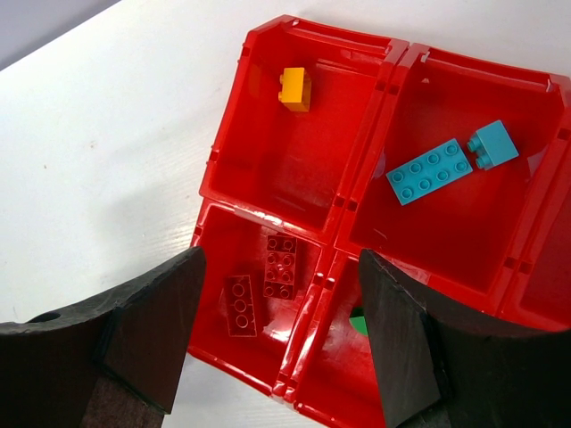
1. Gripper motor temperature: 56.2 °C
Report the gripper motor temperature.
The gripper motor temperature is 56.2 °C.
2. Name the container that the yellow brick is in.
a red bin
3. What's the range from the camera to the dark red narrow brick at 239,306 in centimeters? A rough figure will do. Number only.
36
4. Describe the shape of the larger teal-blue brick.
It is a rectangular block with round studs on top.
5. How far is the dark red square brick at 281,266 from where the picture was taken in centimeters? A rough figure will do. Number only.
34
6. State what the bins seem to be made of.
The bins seem to be made of plastic.
